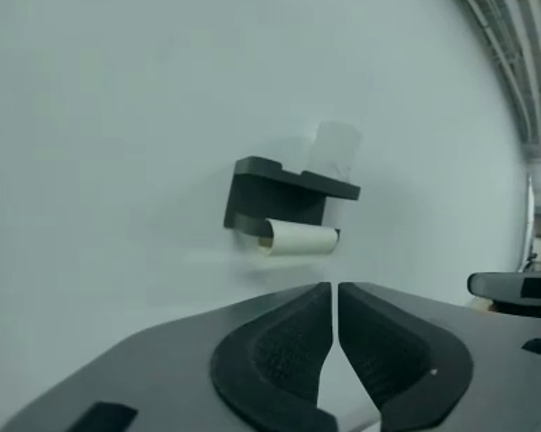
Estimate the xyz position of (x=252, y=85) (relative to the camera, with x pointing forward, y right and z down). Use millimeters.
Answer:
(286, -36, -195)

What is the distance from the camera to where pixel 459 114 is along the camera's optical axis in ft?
1.865

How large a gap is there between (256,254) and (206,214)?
0.319ft

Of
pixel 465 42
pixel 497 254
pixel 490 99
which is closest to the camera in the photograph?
pixel 465 42

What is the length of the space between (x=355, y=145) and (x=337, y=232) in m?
0.202

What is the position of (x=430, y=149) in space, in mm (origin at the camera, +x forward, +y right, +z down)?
(490, 478, -195)

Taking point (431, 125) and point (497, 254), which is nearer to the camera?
point (431, 125)

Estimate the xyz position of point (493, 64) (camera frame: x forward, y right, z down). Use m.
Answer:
(0.836, 1.832, -1.270)

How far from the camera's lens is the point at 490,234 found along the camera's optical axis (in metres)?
0.896

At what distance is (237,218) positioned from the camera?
10.75 inches

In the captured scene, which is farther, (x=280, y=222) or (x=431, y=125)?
(x=431, y=125)

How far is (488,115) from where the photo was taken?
757 millimetres

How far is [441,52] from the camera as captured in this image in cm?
48.1

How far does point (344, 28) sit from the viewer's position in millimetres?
320

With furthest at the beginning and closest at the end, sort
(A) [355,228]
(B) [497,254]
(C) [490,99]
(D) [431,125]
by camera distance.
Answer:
(B) [497,254] → (C) [490,99] → (D) [431,125] → (A) [355,228]

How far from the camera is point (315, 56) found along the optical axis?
312 mm

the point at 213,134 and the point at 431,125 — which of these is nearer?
the point at 213,134

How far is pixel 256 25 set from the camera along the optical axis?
0.871ft

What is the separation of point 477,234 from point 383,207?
2.903 feet

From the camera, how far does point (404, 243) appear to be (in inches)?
18.96

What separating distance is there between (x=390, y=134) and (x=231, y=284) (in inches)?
17.91

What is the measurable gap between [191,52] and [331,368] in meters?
0.676

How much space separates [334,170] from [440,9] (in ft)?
3.515
